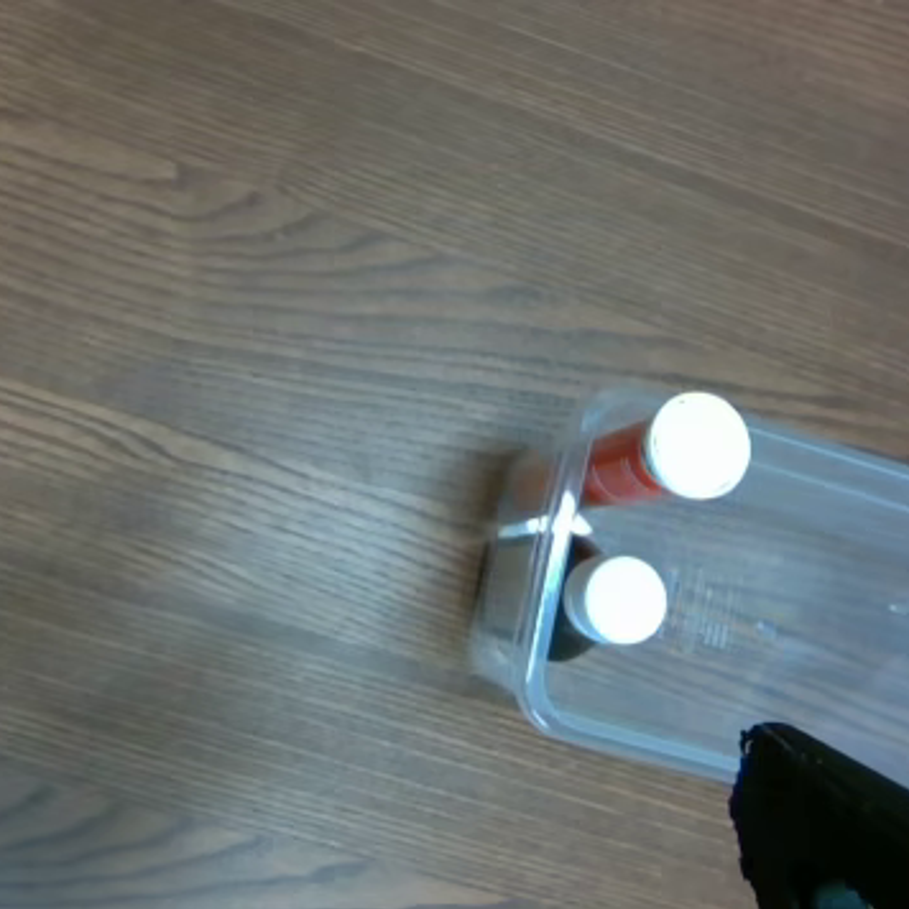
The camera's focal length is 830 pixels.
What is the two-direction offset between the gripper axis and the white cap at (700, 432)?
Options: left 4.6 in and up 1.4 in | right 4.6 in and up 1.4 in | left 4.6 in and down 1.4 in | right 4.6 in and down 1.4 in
right 4.6 in and down 1.4 in
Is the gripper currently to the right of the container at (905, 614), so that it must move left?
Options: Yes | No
No
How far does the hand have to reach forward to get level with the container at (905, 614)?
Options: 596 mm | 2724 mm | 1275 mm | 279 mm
279 mm
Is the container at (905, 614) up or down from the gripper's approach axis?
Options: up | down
down
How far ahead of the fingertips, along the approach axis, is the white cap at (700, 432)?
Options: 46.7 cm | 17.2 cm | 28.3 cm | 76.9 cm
17.2 cm
